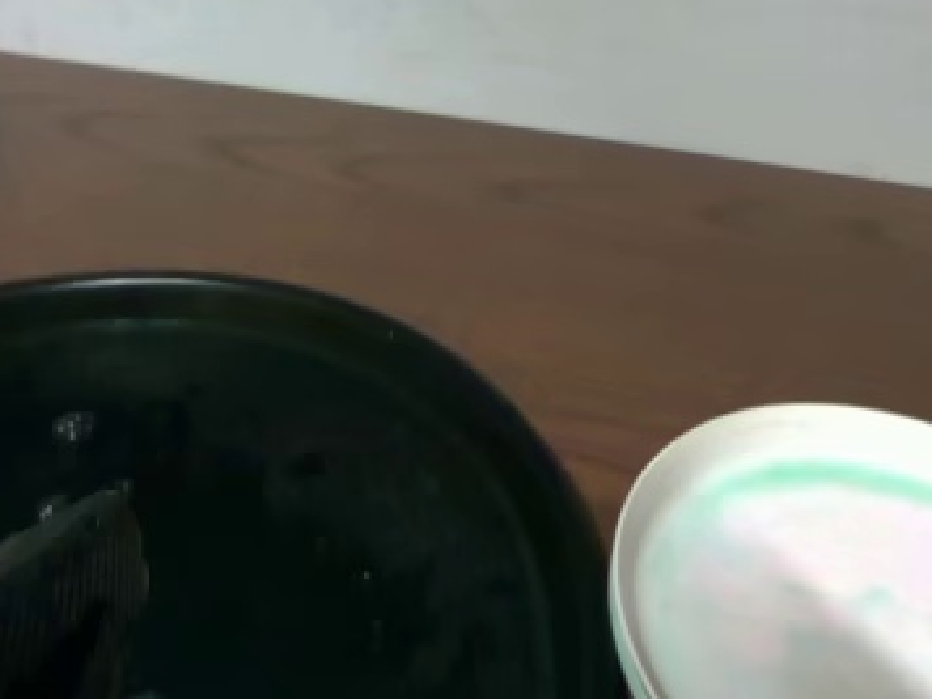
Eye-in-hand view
What distance is the round tray near [242, 490] from the camera at (inches)?

12.2 in

The top plate near [844, 566]: how do the jaws need to move on all three axes to get there (inches)?

right: 4.0 in, down: 6.0 in, forward: 6.0 in

What side-to-side motion aligns the claw with the round tray near [242, 490] (inches)?

left: 4.4 in

